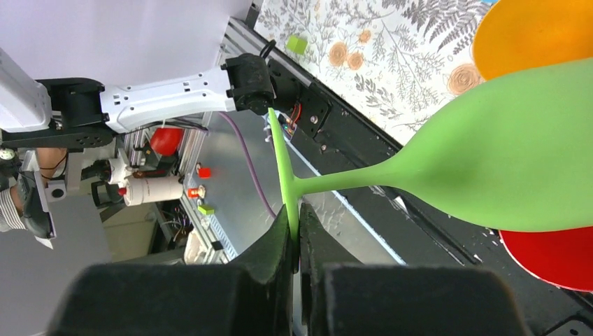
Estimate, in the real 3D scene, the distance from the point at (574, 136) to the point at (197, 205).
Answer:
approximately 89.2cm
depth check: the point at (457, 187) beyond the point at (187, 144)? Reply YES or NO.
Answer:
NO
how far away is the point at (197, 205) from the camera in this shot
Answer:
approximately 89.7cm
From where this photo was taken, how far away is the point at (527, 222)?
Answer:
approximately 12.5cm
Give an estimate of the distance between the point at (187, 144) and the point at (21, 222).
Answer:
approximately 43.6cm
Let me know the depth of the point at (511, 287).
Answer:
approximately 35.8cm
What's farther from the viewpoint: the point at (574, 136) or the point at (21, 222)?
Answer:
the point at (21, 222)
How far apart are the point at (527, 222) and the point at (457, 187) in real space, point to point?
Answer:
approximately 3.2cm
